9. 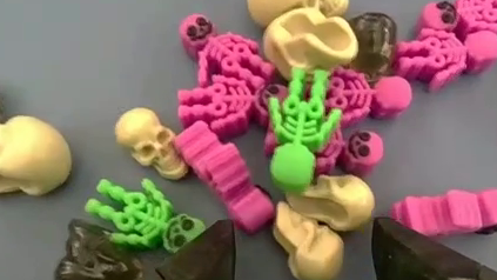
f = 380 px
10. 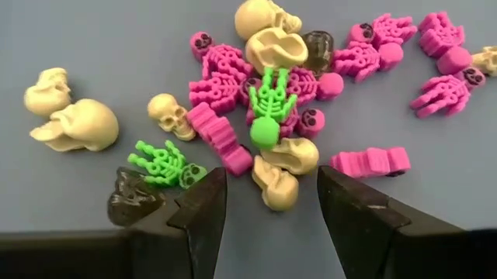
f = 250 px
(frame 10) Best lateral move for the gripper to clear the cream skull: right.
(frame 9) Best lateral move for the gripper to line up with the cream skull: left.
